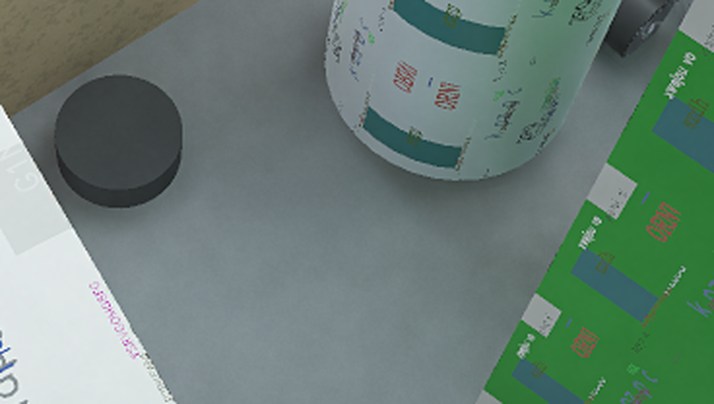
depth of the cap at (119, 140)
Roughly is fine.
467mm from the camera.

How much distance separates the camera from the spot at pixel (416, 166)? Roughly is fine.
The camera is 476mm from the spot at pixel (416, 166).

So how far is the spot at pixel (144, 391) from the cap at (119, 140)? Roughly is fine.
Somewhere around 108mm.

Say whether the spot at pixel (363, 133) is located less than 1000mm from the camera that shot this. Yes or no?
Yes

For this photo, is the spot at pixel (18, 296) or the spot at pixel (132, 84) closer to the camera?
The spot at pixel (18, 296) is in front.

